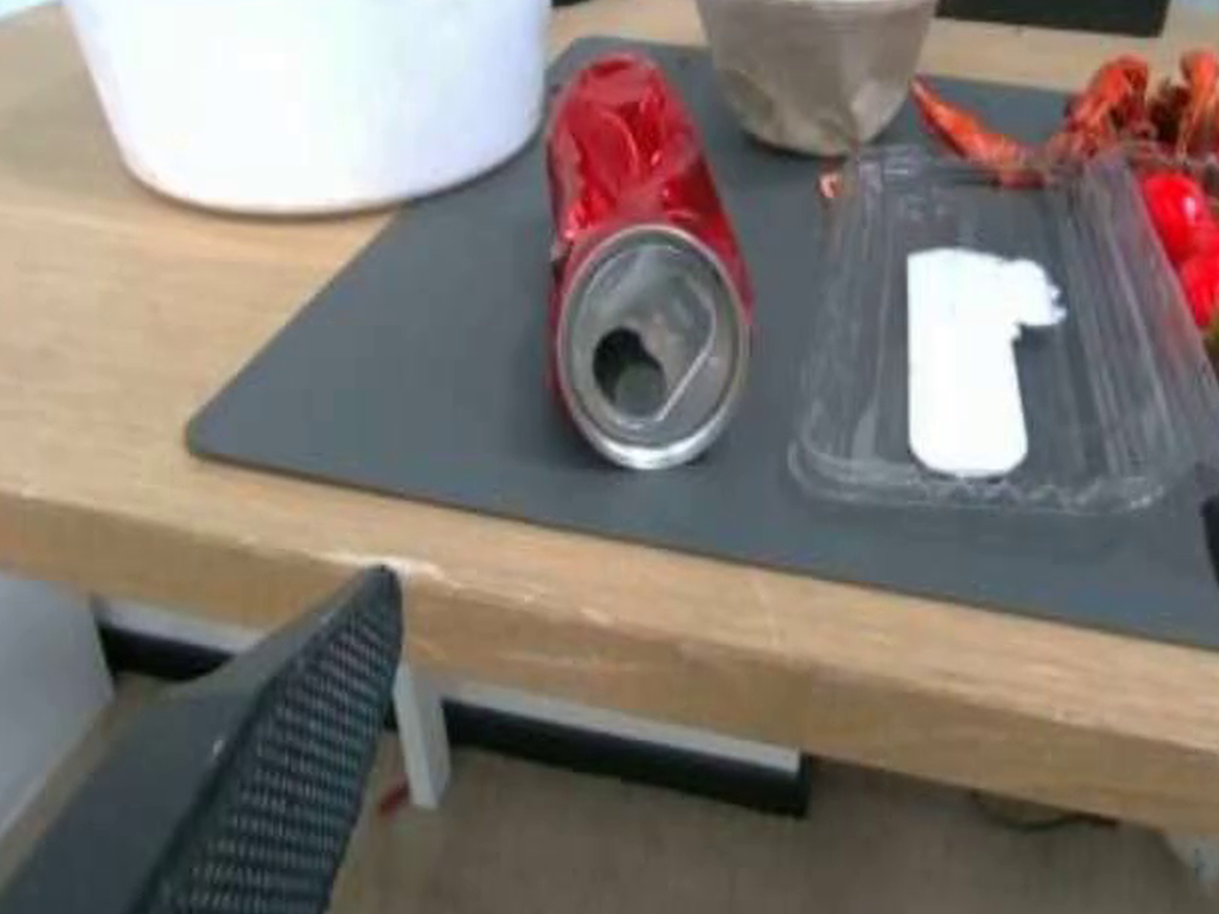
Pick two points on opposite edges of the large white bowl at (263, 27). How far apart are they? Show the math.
Real size ≈ 18.4 cm
Opposite edges: (78, 38), (547, 12)
Apparent size = √((547 - 78)² + (38 - 12)²) = 470 px
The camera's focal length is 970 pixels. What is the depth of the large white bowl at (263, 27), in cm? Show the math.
Distance from the camera = focal length × real size / apparent size = 970 × 18.4 / 470 = 38.0 cm
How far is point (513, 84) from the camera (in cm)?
42.8
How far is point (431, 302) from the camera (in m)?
0.351
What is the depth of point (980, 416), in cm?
29.7
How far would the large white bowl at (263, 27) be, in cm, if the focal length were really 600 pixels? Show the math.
Distance from the camera = focal length × real size / apparent size = 600 × 18.4 / 470 = 23.5 cm
